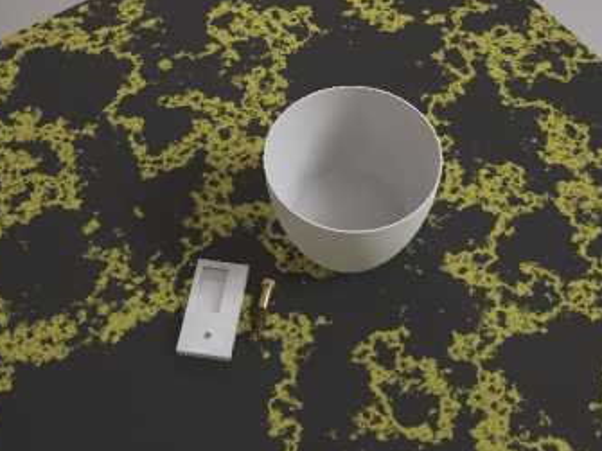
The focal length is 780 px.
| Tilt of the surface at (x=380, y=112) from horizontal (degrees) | 86 |
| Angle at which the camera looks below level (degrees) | 59 |
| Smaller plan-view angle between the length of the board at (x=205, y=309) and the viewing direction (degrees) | 11 |
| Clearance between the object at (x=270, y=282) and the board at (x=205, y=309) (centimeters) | 1.2 |
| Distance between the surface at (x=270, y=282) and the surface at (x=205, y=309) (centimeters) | 5.6 |
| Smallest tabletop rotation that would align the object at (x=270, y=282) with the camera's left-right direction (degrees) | 77 |
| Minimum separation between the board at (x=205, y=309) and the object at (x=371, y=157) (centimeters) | 4.1 |
